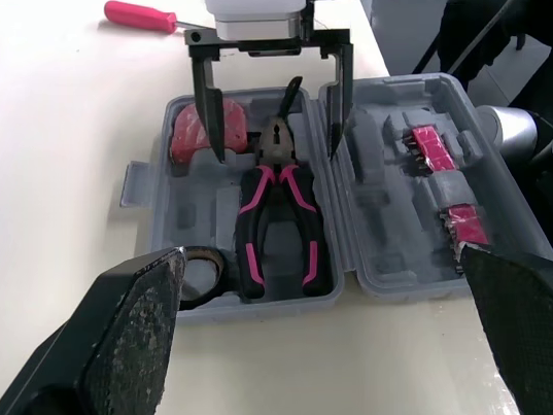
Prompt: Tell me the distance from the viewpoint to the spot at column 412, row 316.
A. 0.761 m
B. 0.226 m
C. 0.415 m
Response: B

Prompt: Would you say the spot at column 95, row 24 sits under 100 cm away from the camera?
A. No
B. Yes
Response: B

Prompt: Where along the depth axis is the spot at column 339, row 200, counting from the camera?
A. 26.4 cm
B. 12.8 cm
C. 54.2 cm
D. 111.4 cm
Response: A

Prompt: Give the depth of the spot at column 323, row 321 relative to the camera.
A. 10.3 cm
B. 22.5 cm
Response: B

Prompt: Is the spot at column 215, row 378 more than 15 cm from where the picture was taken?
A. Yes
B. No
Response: A

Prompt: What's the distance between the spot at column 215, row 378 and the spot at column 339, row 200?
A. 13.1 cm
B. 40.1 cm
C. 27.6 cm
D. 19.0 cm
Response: A

